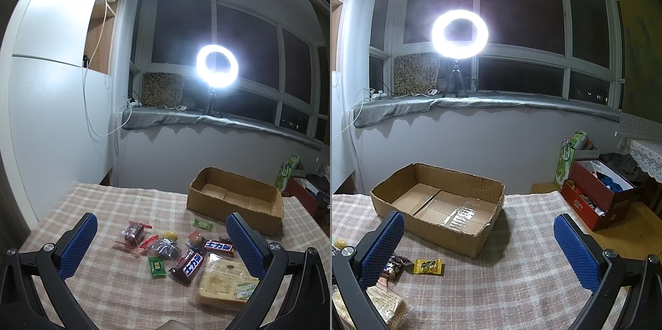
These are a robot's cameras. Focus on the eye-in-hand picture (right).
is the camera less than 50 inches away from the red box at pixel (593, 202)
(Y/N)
Y.

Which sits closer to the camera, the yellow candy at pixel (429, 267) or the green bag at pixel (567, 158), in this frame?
yellow candy

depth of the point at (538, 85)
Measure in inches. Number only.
59.7

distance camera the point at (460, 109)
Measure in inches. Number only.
29.3

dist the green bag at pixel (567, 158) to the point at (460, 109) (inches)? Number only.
22.7

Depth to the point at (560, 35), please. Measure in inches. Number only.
52.6

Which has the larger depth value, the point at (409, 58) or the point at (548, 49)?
point at (548, 49)

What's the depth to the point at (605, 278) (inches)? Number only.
2.1

